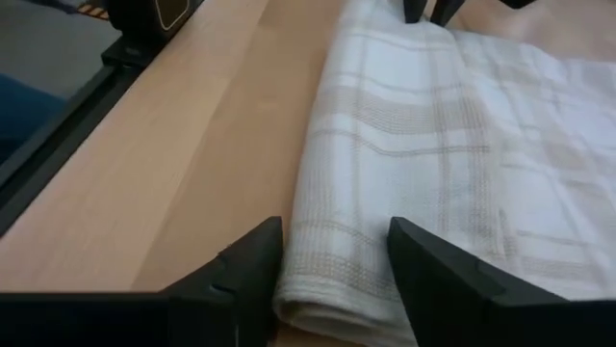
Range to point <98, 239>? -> 10.3 cm
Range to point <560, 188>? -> 15.4 cm
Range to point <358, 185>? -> 11.9 cm
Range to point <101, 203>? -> 11.1 cm
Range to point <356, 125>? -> 14.2 cm
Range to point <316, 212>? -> 10.6 cm
